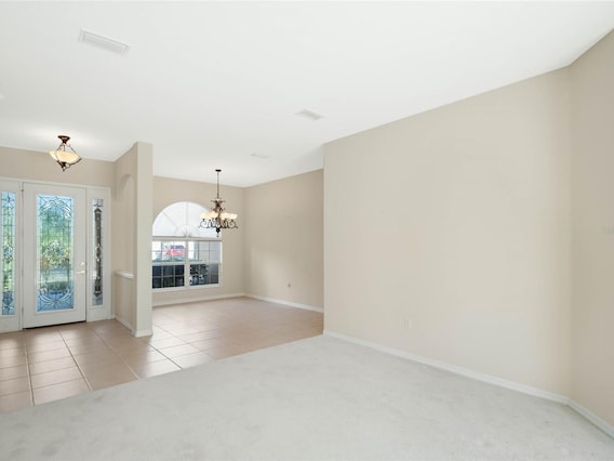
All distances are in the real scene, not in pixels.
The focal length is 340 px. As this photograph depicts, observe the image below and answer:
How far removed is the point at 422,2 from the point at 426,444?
9.79 ft

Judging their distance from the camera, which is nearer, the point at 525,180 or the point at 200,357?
the point at 525,180

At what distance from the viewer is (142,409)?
2878 mm

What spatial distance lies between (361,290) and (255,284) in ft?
15.5

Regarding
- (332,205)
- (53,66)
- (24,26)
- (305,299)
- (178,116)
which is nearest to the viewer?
(24,26)

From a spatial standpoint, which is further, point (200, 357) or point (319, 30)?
point (200, 357)

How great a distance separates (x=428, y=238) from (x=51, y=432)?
391cm

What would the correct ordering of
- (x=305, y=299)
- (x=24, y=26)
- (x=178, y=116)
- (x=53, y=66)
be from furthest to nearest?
1. (x=305, y=299)
2. (x=178, y=116)
3. (x=53, y=66)
4. (x=24, y=26)

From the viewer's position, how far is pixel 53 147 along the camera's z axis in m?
5.38

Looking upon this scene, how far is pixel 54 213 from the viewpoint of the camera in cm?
582

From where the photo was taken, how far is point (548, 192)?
320 centimetres

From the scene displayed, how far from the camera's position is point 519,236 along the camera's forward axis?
336 cm

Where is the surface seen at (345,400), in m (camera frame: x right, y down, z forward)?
(0.34, 1.52, 3.09)

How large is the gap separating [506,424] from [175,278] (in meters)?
7.15

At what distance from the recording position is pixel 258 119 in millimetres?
4281

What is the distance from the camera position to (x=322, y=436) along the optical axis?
2524 mm

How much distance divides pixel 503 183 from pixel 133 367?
14.5 feet

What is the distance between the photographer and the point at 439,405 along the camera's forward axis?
3.04m

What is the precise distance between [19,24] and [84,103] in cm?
140

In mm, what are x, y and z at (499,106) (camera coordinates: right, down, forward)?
(1918, -1233, 3512)

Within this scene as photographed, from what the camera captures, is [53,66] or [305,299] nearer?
[53,66]

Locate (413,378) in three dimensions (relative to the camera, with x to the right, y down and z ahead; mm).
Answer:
(1099, 1528, 3617)

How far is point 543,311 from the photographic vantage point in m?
3.20
